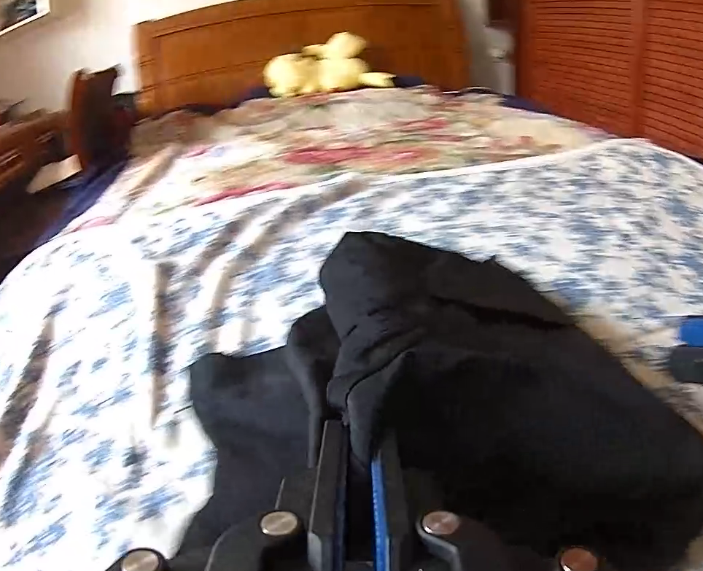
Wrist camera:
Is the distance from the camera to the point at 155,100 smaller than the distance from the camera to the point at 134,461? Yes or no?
no
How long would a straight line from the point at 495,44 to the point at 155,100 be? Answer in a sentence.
distance from the point at 495,44 to the point at 155,100 is roughly 159.9 cm
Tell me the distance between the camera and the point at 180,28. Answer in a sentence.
Looking through the camera, the point at 180,28 is about 157.8 cm away.
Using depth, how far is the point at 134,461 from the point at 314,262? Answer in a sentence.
As the crow flies, the point at 134,461 to the point at 314,262 is 33.4 cm.
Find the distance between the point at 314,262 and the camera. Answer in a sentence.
The point at 314,262 lies at roughly 56.2 cm from the camera.
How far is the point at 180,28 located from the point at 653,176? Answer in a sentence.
The distance separating the point at 180,28 and the point at 653,176 is roughly 179.7 cm.
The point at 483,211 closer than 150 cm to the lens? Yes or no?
yes
